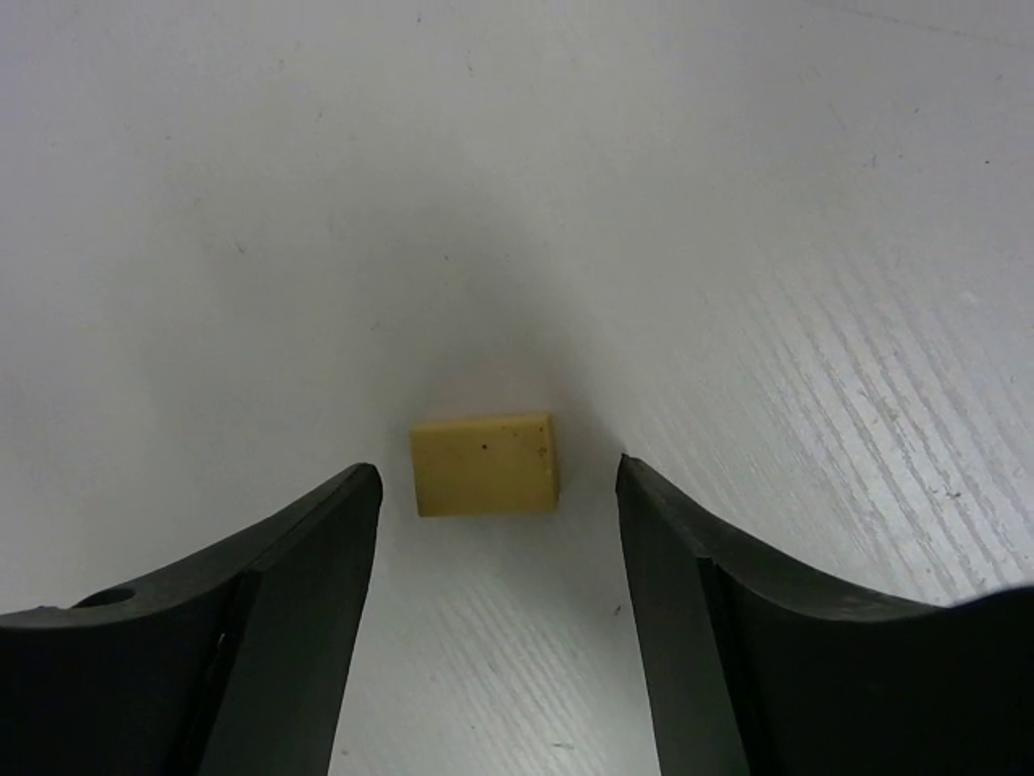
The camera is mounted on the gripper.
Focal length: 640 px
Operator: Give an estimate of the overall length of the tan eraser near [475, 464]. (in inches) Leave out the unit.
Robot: 1.3
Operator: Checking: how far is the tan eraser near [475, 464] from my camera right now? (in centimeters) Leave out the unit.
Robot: 14.4
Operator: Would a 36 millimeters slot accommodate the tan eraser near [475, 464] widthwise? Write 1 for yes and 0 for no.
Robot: 1
